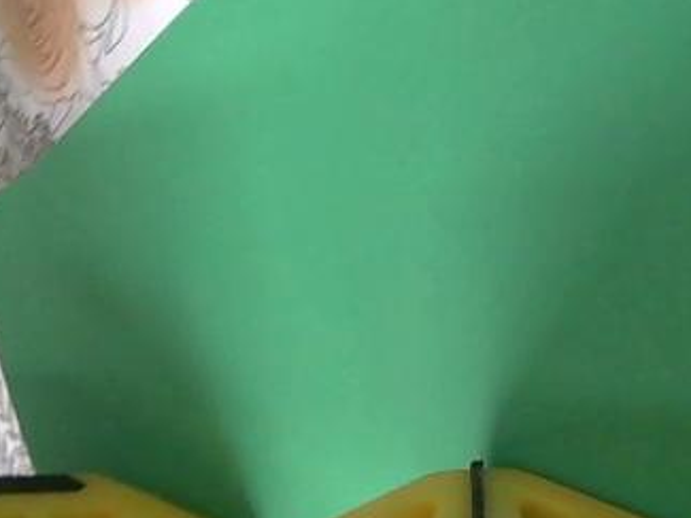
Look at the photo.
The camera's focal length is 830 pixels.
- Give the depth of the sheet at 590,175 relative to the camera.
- It's about 72 mm away.
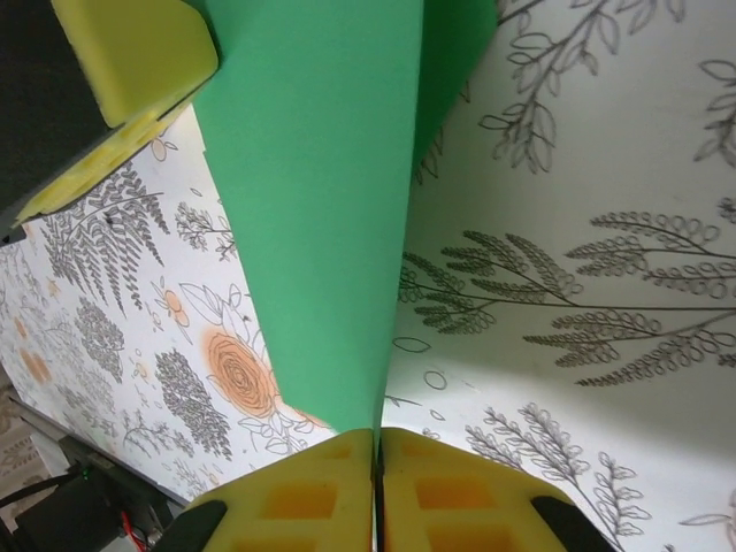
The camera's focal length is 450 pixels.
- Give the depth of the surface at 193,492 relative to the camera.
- It's about 277 mm away.
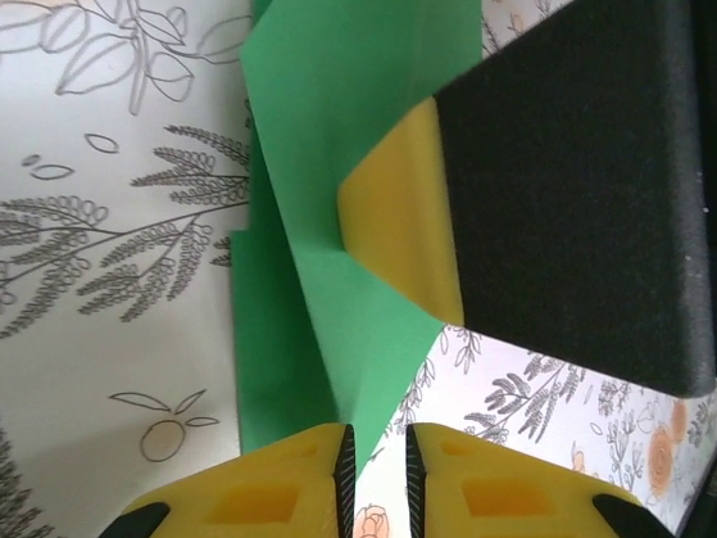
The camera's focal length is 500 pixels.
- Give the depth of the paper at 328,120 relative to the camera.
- It's about 126 mm away.
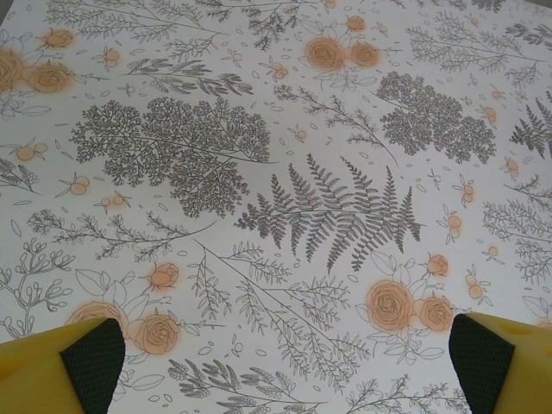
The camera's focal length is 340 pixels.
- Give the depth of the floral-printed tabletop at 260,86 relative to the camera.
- It's about 303 mm away.
